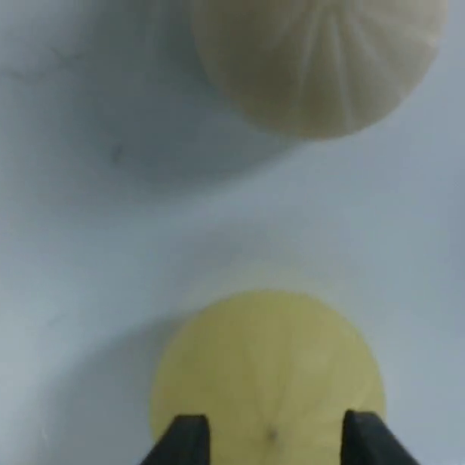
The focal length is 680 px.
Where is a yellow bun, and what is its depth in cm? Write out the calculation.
Location: (316, 63)
Edge pixels: (206, 69), (427, 69)
Apparent span = 427 - 206 = 221 px
True span ~ 4.3 cm
Distance = focal length * true span / apparent span = 680 * 4.3 / 221 = 13.2 cm
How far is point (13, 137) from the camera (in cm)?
15.6
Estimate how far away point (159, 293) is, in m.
0.17
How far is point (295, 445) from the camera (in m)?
0.14
